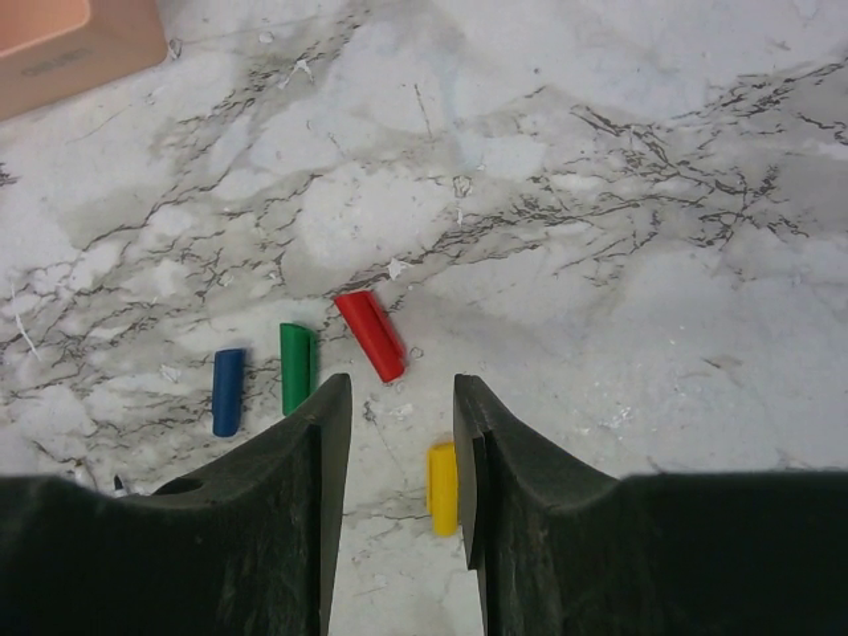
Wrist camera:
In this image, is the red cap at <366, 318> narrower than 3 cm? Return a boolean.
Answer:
True
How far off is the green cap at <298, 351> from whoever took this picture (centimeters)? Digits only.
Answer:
22.5
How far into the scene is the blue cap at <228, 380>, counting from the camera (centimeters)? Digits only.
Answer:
23.2
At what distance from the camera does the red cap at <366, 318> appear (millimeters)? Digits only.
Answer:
216
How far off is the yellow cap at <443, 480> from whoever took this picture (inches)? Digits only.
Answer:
8.8
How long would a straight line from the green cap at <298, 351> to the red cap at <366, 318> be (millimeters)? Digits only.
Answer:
34
